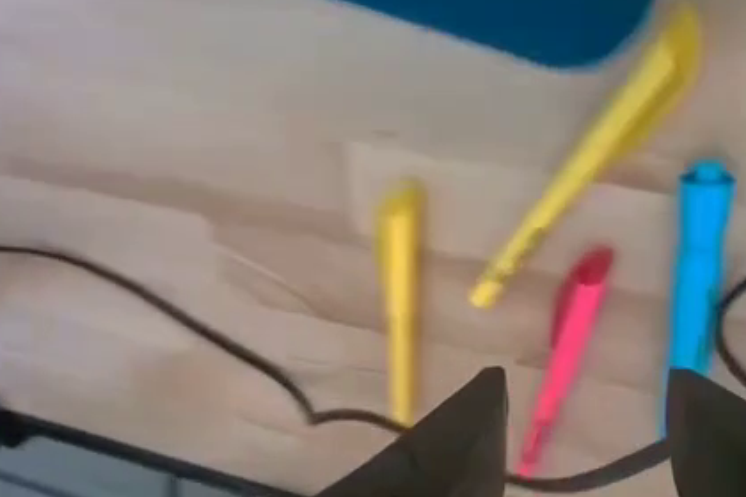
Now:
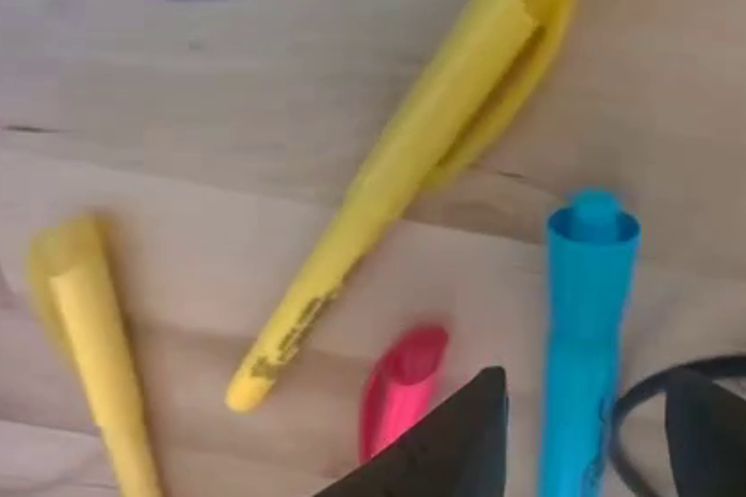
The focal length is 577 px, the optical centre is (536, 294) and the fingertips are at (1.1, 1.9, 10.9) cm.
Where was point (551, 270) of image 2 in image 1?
[682, 205]
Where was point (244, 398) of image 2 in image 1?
[483, 298]
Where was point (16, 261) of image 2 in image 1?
[365, 213]
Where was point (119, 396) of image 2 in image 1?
[405, 302]
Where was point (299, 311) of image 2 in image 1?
[526, 238]
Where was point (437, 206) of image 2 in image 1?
[613, 173]
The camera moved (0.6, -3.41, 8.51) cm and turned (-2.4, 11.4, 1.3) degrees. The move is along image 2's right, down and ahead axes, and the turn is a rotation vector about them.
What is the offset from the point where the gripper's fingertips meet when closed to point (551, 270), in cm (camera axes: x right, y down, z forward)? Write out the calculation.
In image 1: (682, 205)
Lens distortion: small
With the camera's turn undone = (682, 205) rotated by (2.4, -11.4, -1.3) degrees = (563, 181)
Parallax in y = 181 - 270 = -89 px
Pixels from centre = 181 - 294 = -113 px
Depth = (focal length * move down - pixels from centre * move ahead) / parallax = (577 * (-3.41) - (-113) * 8.51) / (-89) = (-1967.57 - (-961.63)) / (-89) = -1005.94 / (-89) = 11.3 cm
Right of the camera = (x - centre x) * depth / focal length = (551 - 536) * 11.3 / 577 = 0.3 cm
Down from the camera = (y - centre y) * depth / focal length = (270 - 294) * 11.3 / 577 = -0.5 cm
Offset = (right, down, depth) - fingertips = (0.3, -0.5, 11.3) - (1.1, 1.9, 10.9) = (-0.8, -2.4, 0.4) cm
If I closed now, would that point be between the fingertips? no
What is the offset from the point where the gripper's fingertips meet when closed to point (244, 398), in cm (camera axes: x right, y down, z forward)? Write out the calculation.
In image 1: (483, 298)
Lens distortion: small
With the camera's turn undone = (483, 298) rotated by (2.4, -11.4, -1.3) degrees = (363, 276)
Parallax in y = 276 - 398 = -122 px
Pixels from centre = 276 - 294 = -18 px
Depth = (focal length * move down - pixels from centre * move ahead) / parallax = (577 * (-3.41) - (-18) * 8.51) / (-122) = (-1967.57 - (-153.18)) / (-122) = -1814.39 / (-122) = 14.9 cm
Right of the camera = (x - centre x) * depth / focal length = (244 - 536) * 14.9 / 577 = -7.5 cm
Down from the camera = (y - centre y) * depth / focal length = (398 - 294) * 14.9 / 577 = 2.7 cm
Offset = (right, down, depth) - fingertips = (-7.5, 2.7, 14.9) - (1.1, 1.9, 10.9) = (-8.6, 0.8, 4.0) cm
If I closed now, would that point be between the fingertips? no
